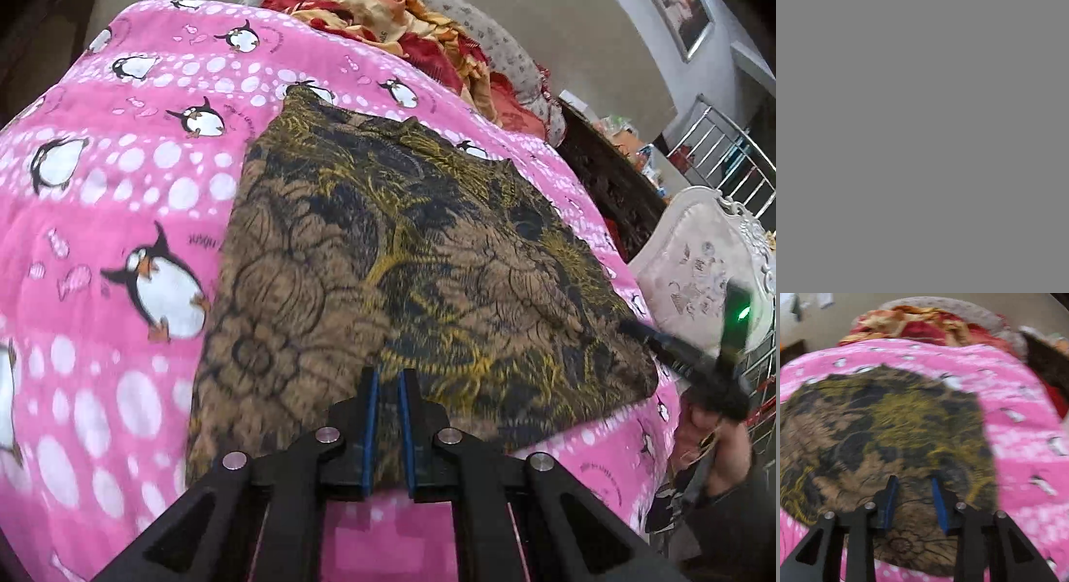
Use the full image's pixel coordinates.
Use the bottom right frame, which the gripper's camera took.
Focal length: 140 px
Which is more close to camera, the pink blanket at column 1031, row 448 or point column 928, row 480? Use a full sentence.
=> Looking at the pink blanket at column 1031, row 448 and point column 928, row 480, the camera sits closer to point column 928, row 480.
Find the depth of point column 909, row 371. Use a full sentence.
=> In this image, the depth of point column 909, row 371 is roughly 24.8 cm.
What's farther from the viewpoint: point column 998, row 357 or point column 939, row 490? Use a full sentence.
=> Comparing point column 939, row 490 and point column 998, row 357, the more distant object is point column 998, row 357.
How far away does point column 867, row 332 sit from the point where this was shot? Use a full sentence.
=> The range from the camera to point column 867, row 332 is 48.0 cm.
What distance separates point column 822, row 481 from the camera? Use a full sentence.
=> Seen from the camera, point column 822, row 481 lies at a depth of 11.7 cm.
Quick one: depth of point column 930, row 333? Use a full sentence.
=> From the lens, point column 930, row 333 is about 58.6 cm away.
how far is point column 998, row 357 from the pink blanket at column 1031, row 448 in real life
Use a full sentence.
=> A straight line from the pink blanket at column 1031, row 448 to point column 998, row 357 would be 33.2 cm long.
